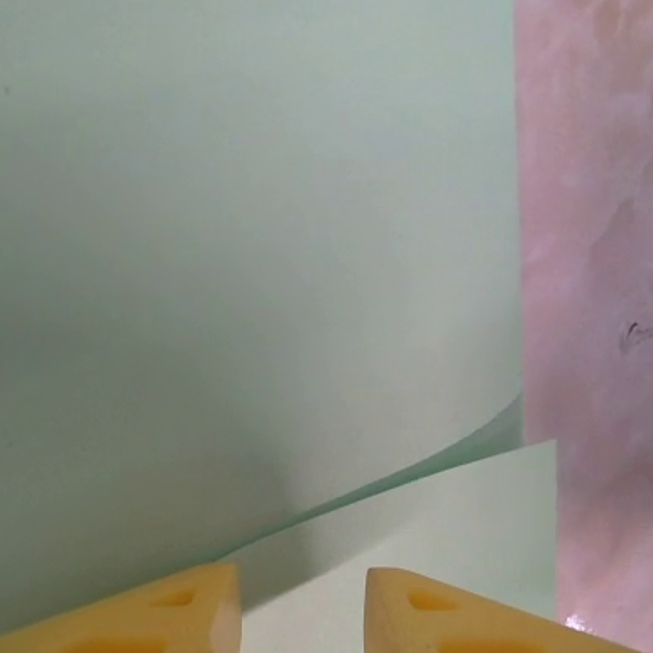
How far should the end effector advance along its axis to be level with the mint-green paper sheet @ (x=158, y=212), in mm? 13 millimetres.
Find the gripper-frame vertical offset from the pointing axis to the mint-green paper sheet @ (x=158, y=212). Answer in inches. Up by 2.0 inches.
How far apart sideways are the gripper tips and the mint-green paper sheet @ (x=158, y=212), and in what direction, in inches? Left by 0.7 inches.
